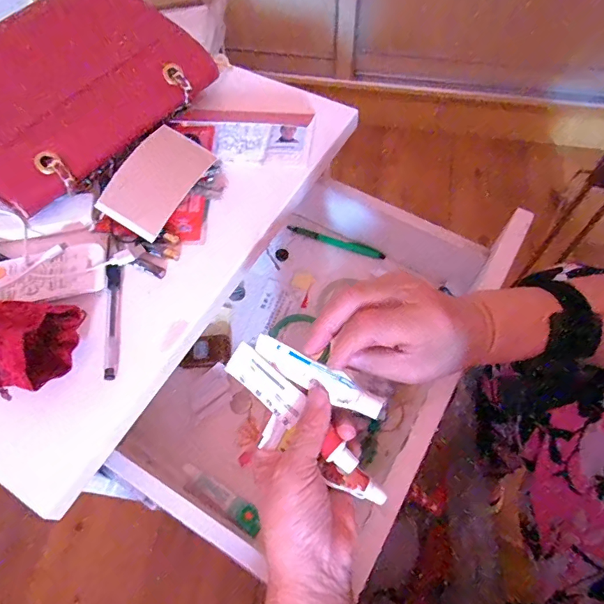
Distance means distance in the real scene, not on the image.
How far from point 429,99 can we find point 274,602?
1.110m

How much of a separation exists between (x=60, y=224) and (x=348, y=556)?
37.7 centimetres

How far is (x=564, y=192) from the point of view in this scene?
3.282 feet

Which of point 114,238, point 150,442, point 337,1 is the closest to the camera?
point 114,238

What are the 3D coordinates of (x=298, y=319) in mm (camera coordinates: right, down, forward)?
(-5, 22, 538)

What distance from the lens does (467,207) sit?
1.143 metres

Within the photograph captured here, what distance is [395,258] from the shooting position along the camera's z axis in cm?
57.2

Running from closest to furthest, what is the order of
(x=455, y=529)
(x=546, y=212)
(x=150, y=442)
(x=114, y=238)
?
1. (x=114, y=238)
2. (x=150, y=442)
3. (x=455, y=529)
4. (x=546, y=212)

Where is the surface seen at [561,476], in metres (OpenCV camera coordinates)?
(0.248, 0.167, 0.419)

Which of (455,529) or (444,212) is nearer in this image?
(455,529)

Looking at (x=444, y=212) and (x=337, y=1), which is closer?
(x=337, y=1)

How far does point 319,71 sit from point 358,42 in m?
0.110

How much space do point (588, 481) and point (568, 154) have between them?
796 mm

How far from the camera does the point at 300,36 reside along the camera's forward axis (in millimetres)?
1044

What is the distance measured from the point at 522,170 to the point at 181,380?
0.929m

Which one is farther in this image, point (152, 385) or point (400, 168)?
point (400, 168)

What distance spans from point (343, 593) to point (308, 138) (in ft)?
1.334

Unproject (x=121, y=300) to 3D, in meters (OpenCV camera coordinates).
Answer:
(-0.157, -0.002, 0.381)

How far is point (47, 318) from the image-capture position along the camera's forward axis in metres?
0.320

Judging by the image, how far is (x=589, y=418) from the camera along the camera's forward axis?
0.380 metres

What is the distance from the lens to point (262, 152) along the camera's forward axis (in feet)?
1.492

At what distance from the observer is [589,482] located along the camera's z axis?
0.403m

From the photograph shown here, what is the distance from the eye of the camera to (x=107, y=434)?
1.130ft
